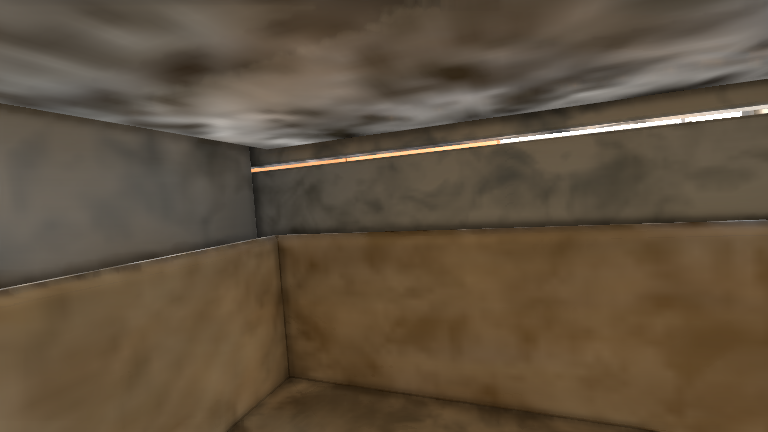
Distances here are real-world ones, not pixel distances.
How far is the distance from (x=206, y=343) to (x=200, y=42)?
16.6cm

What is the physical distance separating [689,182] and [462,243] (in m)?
0.121

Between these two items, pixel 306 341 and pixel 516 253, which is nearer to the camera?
pixel 516 253

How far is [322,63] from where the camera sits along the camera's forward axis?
0.107 meters

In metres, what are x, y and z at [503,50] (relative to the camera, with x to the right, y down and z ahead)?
(0.039, -0.054, 0.106)

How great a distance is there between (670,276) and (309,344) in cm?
23.0

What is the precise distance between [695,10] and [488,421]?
0.207 metres

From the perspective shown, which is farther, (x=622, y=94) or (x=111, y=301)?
(x=622, y=94)

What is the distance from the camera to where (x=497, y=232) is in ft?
0.652

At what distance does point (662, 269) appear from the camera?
0.171 metres

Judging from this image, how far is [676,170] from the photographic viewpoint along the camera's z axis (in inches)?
6.85

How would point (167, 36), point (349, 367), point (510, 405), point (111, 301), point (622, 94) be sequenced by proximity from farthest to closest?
1. point (349, 367)
2. point (510, 405)
3. point (622, 94)
4. point (111, 301)
5. point (167, 36)

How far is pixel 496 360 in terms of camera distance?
203 millimetres

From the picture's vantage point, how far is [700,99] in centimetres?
16.9

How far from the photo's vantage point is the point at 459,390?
0.213m

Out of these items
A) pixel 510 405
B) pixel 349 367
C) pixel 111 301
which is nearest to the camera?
pixel 111 301

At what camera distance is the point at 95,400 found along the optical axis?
138 millimetres

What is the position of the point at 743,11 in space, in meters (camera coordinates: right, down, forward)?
(0.100, -0.057, 0.091)

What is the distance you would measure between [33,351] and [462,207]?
8.27 inches

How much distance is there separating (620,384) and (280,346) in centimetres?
22.1

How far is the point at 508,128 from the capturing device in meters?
0.201

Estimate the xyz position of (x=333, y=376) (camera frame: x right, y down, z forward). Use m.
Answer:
(-0.038, 0.120, 0.245)
